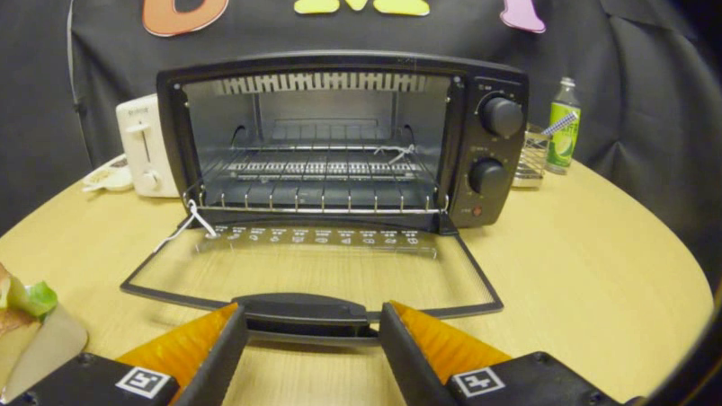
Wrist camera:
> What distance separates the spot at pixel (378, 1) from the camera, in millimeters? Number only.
568
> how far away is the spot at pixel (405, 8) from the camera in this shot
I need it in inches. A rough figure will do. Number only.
23
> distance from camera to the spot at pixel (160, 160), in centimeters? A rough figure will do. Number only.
31
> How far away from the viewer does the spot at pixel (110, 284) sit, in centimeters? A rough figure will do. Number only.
19
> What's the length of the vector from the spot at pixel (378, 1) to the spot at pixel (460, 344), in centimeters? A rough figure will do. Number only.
79
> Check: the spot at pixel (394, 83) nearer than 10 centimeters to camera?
No
